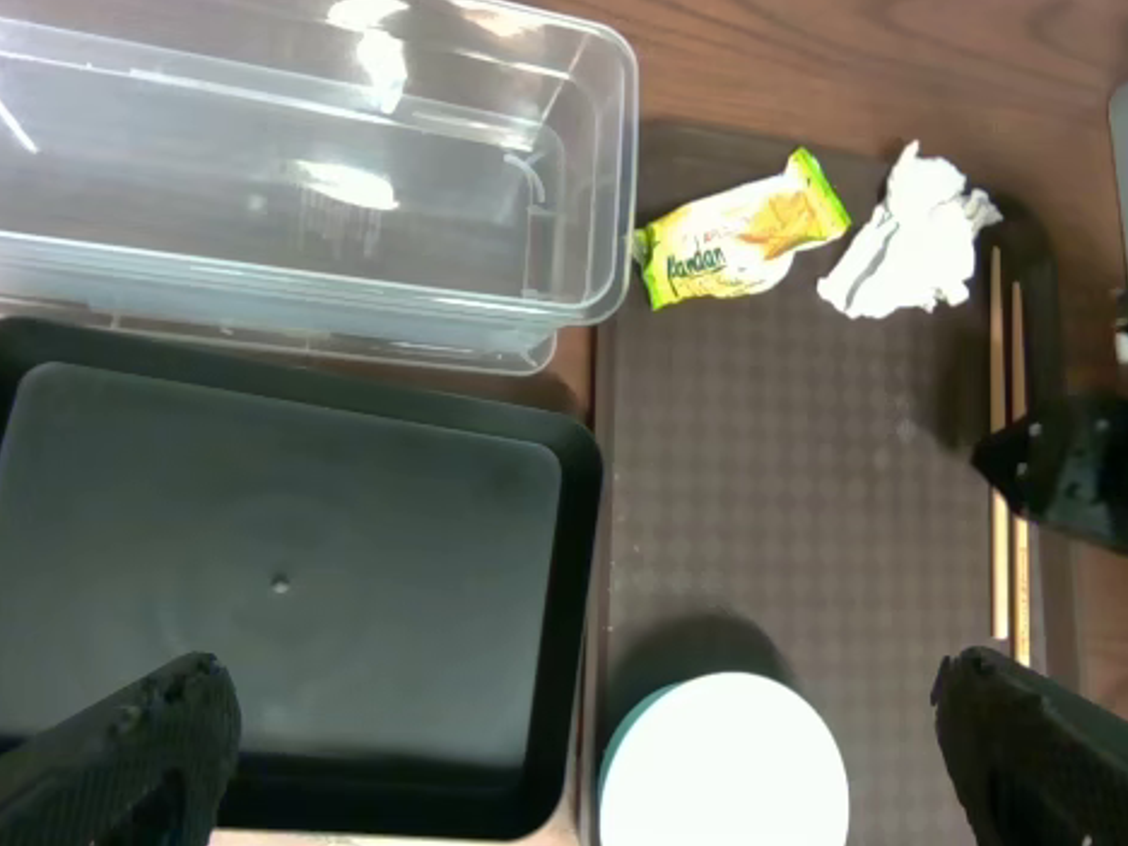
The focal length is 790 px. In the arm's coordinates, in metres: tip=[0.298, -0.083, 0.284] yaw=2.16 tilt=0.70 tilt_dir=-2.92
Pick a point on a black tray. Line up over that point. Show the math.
Black tray: at (177, 500)
Spot straight below the gripper: (401, 599)
Gap right in the image: about -0.101 m
Gap up in the image: about 0.043 m
Image right, in the arm's axes = (cos(yaw), sin(yaw)) = (cos(2.16), sin(2.16)) = (-0.556, 0.831)
Image up, in the arm's axes = (-sin(yaw), cos(yaw)) = (-0.831, -0.556)
Move = gap right * image right + gap up * image up = -0.101 * (-0.556, 0.831) + 0.043 * (-0.831, -0.556) = (0.020, -0.108) m
Target = tip + move = (0.298, -0.083) + (0.020, -0.108) = (0.318, -0.191) m
Length of the move = sqrt(0.020^2 + (-0.108)^2) = 0.110 m
Already lined up (within 0.02 m)? 0.110 >= 0.02, so no
